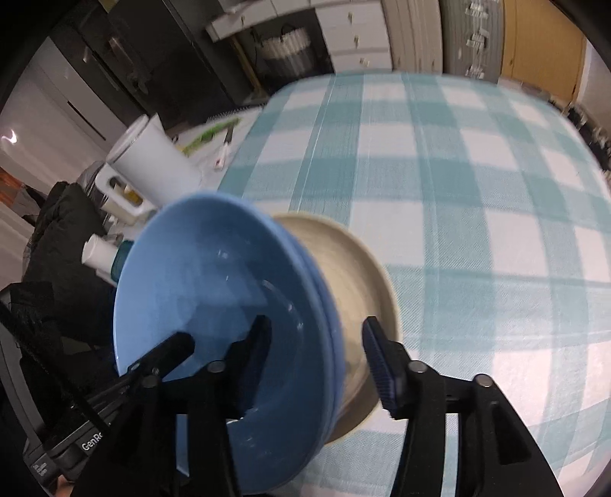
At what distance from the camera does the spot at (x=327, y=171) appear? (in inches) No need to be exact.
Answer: 11 in, roughly.
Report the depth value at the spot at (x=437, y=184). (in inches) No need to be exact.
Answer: Estimated at 9 in.
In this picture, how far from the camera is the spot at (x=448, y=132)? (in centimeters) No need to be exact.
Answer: Roughly 26 cm.
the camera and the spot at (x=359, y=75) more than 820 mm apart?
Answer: No
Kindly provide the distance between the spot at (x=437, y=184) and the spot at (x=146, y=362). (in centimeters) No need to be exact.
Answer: Straight line: 30 cm.
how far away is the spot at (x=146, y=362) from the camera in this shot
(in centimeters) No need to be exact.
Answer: 8 cm or so.
